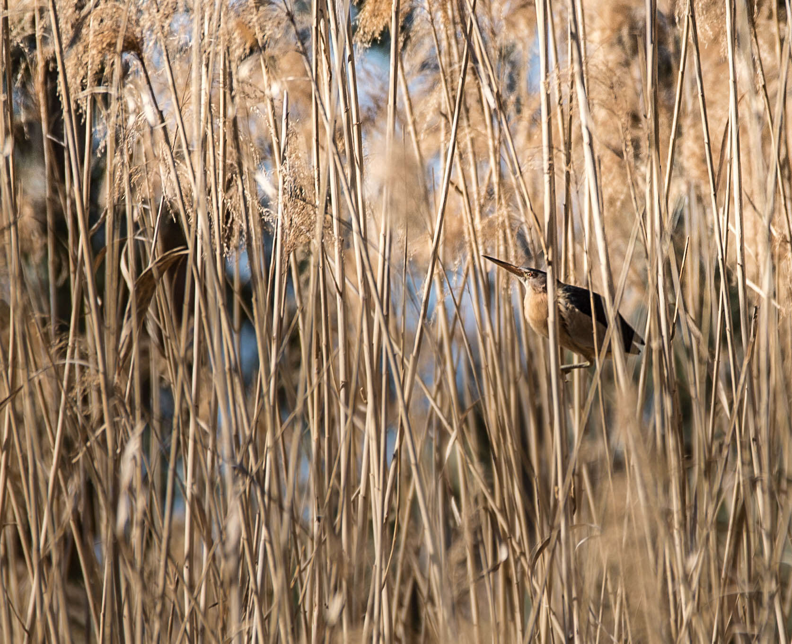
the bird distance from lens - 1.75 meters
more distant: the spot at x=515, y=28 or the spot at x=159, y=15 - The spot at x=515, y=28
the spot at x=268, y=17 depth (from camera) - 1.32 meters
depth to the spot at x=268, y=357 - 1.33 meters
